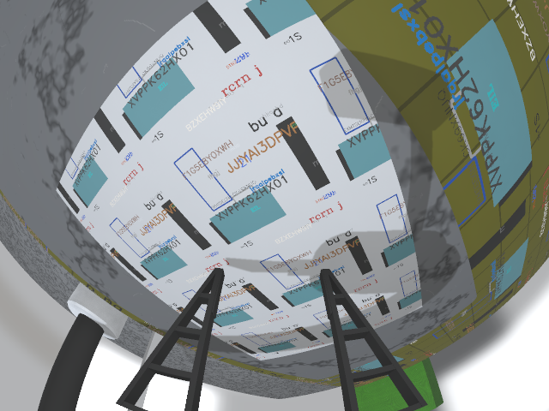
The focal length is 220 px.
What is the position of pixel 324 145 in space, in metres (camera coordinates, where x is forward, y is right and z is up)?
(0.099, 0.024, 0.029)

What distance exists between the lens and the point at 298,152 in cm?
10.1

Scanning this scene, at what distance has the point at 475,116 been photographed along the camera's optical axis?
85 mm

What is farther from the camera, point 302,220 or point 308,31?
point 302,220

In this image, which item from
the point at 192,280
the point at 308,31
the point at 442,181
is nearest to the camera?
the point at 308,31

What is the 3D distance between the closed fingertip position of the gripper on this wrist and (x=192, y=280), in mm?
66

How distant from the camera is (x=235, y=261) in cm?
13.7

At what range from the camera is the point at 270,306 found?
16.4 centimetres

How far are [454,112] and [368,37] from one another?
67mm

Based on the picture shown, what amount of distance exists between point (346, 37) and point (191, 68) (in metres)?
0.072

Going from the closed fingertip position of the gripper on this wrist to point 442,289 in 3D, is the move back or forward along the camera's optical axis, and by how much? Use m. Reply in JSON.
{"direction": "forward", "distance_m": 0.036}

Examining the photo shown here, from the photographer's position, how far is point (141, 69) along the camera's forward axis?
7.8 cm

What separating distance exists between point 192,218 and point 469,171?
18.5 cm

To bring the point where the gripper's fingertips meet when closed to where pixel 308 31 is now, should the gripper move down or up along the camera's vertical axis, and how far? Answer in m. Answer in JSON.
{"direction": "up", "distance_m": 0.118}

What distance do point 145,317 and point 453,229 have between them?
0.310m

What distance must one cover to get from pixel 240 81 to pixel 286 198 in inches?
2.46

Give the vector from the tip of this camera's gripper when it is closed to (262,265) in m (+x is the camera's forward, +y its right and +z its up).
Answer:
(0.010, -0.006, 0.002)

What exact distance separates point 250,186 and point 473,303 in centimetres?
35.6

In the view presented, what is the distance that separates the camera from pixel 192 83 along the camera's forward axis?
0.084 metres

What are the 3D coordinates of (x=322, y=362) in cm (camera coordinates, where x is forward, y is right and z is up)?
(24.3, 6.7, -22.2)

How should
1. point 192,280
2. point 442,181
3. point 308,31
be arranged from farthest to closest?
point 192,280, point 442,181, point 308,31

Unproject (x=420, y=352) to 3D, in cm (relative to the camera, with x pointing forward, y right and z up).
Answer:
(27.9, 28.1, -28.3)

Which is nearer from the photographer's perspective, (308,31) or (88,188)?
(308,31)

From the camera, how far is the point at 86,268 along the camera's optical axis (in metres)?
0.156

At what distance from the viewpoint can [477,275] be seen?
16.3 centimetres

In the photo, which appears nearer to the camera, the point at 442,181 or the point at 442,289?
the point at 442,181

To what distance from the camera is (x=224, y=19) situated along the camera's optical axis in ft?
0.224
